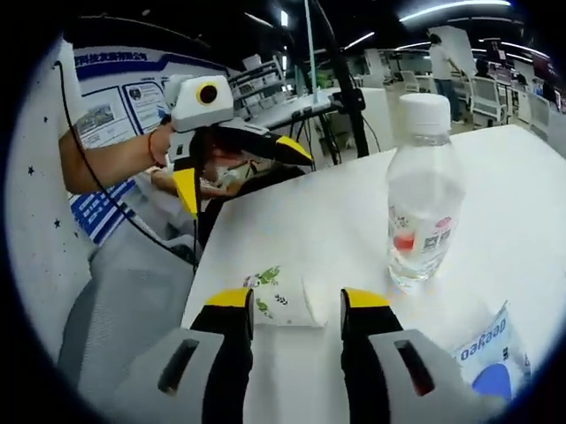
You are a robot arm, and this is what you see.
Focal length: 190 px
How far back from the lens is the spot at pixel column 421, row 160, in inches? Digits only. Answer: 3.3
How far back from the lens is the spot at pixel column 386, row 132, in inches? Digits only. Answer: 63.4
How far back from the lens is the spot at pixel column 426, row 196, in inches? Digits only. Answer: 3.4
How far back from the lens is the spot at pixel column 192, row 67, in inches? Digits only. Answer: 87.3
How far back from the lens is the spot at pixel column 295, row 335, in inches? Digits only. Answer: 6.3
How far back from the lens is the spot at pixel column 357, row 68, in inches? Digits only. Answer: 146.9
